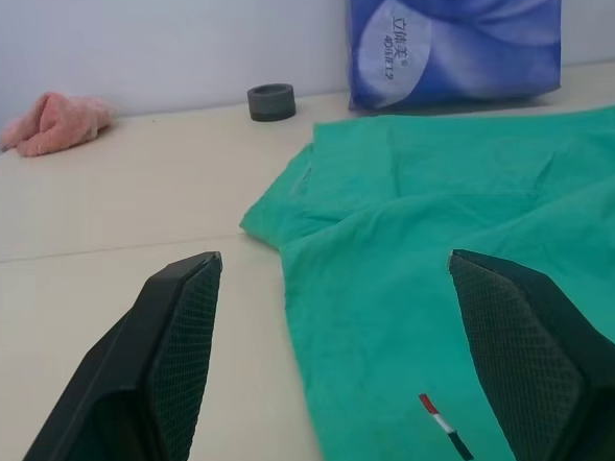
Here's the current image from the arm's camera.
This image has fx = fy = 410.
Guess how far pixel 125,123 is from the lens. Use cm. 57.4 cm
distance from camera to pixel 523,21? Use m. 0.439 m
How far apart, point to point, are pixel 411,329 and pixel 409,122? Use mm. 280 mm
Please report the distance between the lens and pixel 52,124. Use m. 0.499 m
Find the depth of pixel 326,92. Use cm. 60.2 cm
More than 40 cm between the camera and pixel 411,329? No
